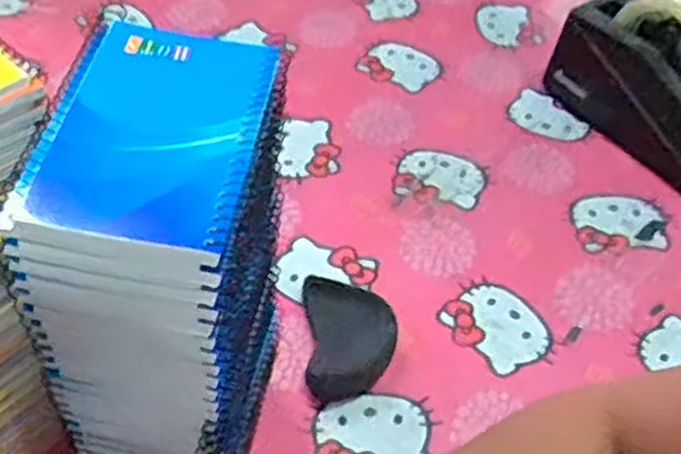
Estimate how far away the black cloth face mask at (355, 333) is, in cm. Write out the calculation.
Opposite edges: (322, 277), (322, 406)
Actual span: about 9.7 cm
Span in pixels = 406 - 277 = 129 px
Focal length: about 810 px
Depth = focal length * actual span / span in pixels = 810 * 9.7 / 129 = 60.9 cm
